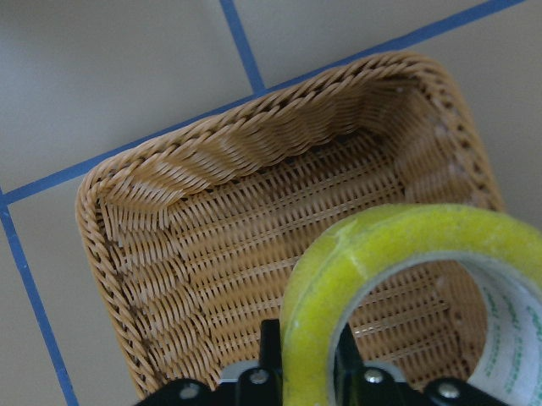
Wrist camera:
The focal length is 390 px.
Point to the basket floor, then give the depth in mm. (212, 262), 303 millimeters
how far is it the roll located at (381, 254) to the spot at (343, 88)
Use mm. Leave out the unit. 132
